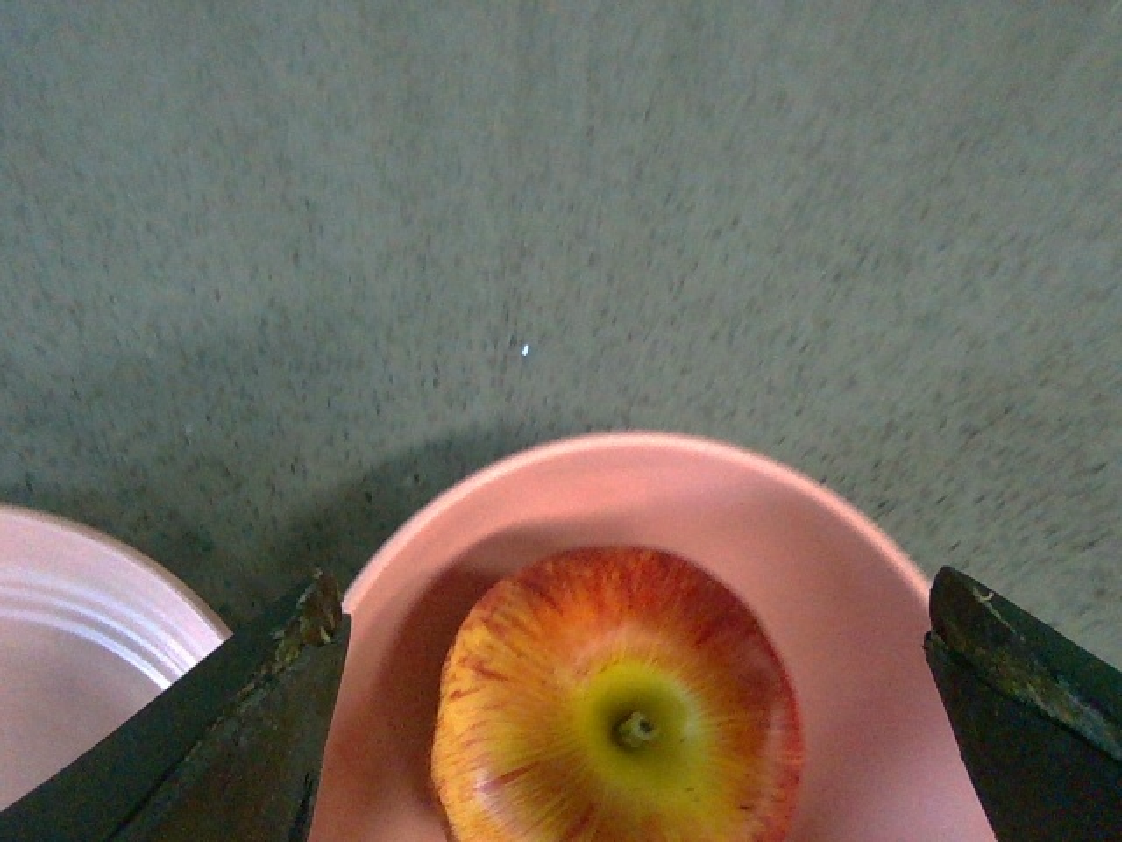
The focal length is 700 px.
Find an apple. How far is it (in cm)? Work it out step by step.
Location: (617, 697)
Endpoints: (440, 694), (793, 694)
Size in pixels = 793 − 440 = 353 px
Real size ≈ 6.3 cm
Depth = focal length × real size / size in pixels = 700 × 6.3 / 353 = 12.5 cm
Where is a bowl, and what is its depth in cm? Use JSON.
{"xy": [474, 530], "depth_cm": 14.1}
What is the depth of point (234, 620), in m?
0.178
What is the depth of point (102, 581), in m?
0.155
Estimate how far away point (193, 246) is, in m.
0.234
